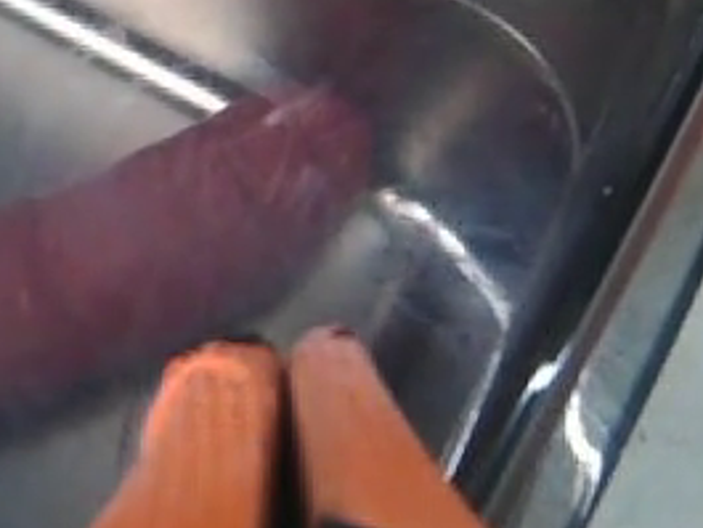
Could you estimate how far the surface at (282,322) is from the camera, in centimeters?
22.0
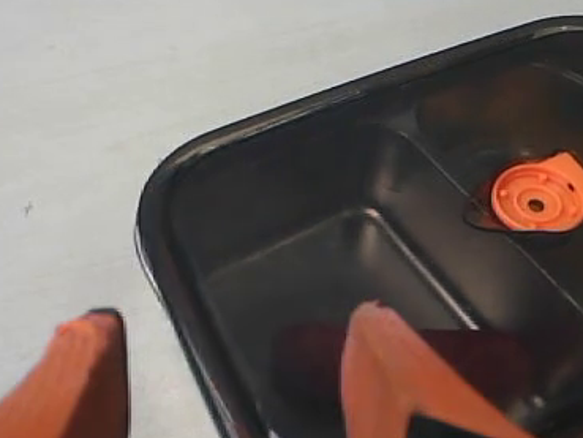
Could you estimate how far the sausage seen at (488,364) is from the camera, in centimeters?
28.8
